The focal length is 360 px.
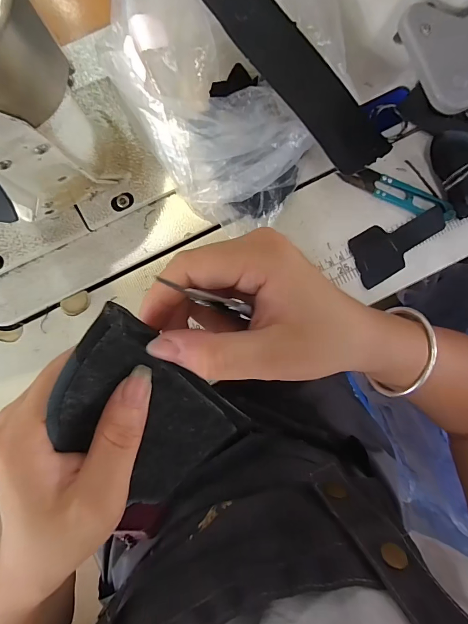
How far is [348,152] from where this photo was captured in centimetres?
26.0

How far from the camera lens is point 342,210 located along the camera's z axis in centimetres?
30.9

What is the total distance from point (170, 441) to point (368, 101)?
12.50 inches

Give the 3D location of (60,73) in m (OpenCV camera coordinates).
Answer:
(-0.081, -0.112, 0.166)

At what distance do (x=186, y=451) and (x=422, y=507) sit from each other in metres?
0.652

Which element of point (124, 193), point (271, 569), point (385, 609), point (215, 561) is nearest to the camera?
point (385, 609)

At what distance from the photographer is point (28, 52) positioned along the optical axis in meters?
0.141

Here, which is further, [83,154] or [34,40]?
[83,154]

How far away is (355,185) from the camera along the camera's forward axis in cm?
30.8

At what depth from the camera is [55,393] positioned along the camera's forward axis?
5.59 inches

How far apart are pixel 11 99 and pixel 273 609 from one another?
292mm

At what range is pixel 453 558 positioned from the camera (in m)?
0.216

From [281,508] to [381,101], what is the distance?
1.155 feet

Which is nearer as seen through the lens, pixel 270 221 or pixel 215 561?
pixel 215 561

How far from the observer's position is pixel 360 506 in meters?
0.257

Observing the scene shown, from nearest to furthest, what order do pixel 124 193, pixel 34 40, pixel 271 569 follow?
pixel 34 40, pixel 271 569, pixel 124 193

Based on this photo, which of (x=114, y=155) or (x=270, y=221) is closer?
(x=114, y=155)

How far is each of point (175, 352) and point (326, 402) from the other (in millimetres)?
356

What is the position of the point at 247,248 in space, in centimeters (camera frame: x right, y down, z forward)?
(0.6, -2.8, 15.6)

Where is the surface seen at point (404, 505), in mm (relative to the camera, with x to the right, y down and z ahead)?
(333, 377, 693)

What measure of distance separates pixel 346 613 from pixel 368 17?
15.05 inches

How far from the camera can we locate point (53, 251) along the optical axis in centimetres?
29.1

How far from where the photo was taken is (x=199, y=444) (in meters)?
0.200
